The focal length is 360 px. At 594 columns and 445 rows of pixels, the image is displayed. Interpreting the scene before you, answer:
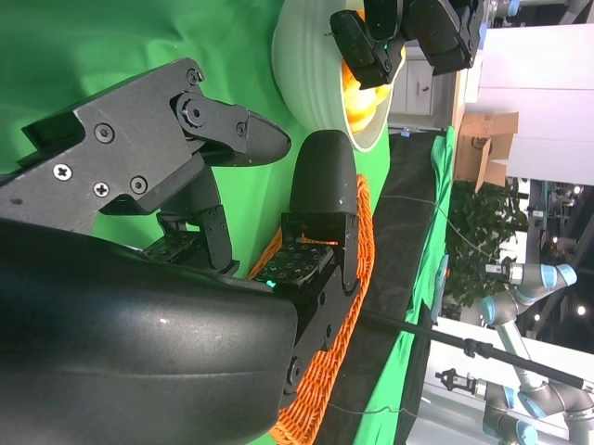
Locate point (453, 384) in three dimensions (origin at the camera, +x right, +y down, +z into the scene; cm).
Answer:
(57.6, 61.7, 135.5)

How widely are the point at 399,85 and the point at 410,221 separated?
1.251 m

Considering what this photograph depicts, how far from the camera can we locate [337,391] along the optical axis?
84.3 centimetres

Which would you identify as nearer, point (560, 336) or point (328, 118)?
point (328, 118)

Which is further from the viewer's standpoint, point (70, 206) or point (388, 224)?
point (388, 224)

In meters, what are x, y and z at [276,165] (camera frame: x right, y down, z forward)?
(-0.028, -0.062, 0.400)

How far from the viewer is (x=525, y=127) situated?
212.9 centimetres

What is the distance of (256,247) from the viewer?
38.9cm

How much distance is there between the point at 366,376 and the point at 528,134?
199.7 centimetres

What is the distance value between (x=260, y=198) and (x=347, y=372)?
637 mm

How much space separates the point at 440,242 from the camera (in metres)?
1.390

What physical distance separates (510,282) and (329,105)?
1.126m

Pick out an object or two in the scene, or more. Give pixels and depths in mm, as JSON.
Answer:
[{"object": "bowl", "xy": [311, 83], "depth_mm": 311}]

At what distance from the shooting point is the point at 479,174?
84.26 inches

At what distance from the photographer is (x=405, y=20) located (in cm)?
27.5

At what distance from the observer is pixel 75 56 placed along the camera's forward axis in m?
0.195

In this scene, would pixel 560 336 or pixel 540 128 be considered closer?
pixel 540 128

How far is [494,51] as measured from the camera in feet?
6.265
